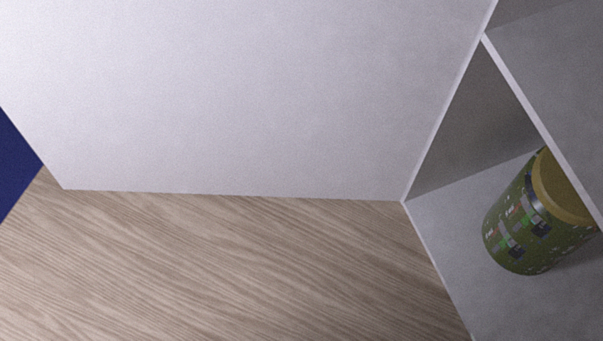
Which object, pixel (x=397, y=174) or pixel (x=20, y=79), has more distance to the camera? Pixel (x=397, y=174)
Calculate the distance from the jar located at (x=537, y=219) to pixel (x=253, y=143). 245 millimetres
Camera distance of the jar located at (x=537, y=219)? 551 millimetres
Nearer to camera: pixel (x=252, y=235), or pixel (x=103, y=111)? Pixel (x=103, y=111)
